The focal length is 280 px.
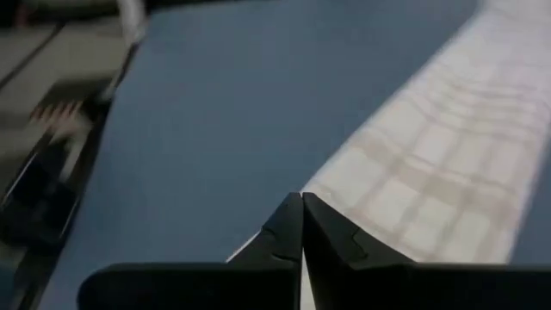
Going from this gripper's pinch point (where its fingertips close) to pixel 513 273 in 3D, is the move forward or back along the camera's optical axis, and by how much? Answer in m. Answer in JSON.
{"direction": "back", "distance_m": 0.074}

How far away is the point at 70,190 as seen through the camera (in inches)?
7.71

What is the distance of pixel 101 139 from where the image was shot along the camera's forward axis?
259mm

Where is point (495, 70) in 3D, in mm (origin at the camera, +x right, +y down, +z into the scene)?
(234, -92, 295)

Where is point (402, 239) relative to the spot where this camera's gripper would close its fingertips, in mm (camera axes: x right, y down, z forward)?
(67, 33, 61)

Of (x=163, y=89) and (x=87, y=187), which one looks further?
(x=163, y=89)

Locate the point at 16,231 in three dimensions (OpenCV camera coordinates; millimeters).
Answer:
(-152, 44, 162)

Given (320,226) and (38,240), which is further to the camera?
(38,240)

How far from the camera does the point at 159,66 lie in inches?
13.83

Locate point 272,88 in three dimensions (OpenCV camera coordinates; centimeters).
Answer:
(-0.4, -7.3, 30.1)

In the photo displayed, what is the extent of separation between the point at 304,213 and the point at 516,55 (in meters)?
0.371

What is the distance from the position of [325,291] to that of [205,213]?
0.137 meters

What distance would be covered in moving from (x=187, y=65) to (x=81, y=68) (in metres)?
0.143

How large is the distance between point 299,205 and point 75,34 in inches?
20.54

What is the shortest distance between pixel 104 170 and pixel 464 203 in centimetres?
27.4

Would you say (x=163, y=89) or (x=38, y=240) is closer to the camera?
(x=38, y=240)

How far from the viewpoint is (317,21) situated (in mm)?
417

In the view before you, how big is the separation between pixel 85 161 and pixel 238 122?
137 millimetres

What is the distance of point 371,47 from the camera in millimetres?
350

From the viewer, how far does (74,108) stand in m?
0.299

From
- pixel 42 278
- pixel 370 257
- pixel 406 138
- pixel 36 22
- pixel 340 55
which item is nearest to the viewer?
pixel 370 257

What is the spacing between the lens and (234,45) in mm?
381

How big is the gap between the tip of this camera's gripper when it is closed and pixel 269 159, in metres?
0.121

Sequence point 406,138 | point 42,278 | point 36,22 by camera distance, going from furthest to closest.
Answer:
point 36,22
point 406,138
point 42,278

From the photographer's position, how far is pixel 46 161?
0.183m

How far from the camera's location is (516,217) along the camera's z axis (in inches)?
6.94

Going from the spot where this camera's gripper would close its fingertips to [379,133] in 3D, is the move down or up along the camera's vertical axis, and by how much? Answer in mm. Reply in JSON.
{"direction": "up", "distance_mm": 38}
